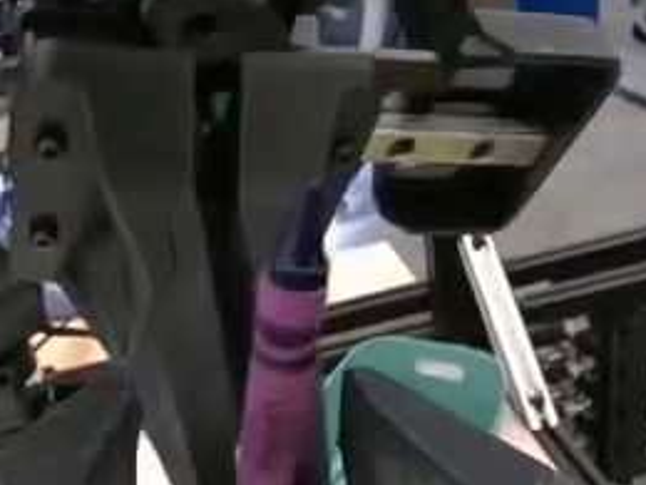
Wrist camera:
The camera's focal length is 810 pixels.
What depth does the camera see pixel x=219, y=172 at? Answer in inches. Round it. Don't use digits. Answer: Six inches.
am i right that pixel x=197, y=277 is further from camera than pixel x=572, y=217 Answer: No.
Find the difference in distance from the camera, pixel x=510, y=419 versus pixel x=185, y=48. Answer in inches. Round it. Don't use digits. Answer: Sixteen inches.
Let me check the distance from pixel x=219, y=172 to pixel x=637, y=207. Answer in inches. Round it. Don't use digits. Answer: Ninety-three inches.
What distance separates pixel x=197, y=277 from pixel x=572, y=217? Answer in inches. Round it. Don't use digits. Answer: Ninety-one inches.
